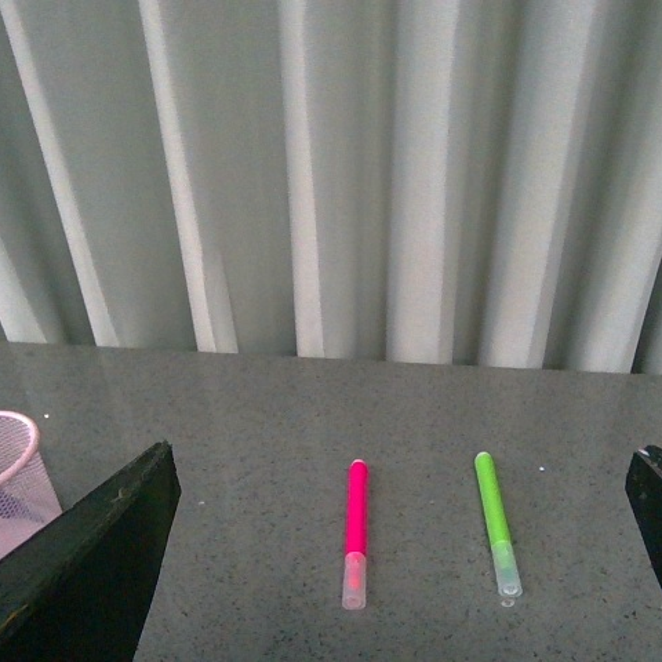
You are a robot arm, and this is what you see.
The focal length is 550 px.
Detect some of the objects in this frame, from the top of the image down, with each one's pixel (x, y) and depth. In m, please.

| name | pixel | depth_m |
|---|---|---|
| green marker | [508, 581] | 0.376 |
| pink marker | [353, 593] | 0.368 |

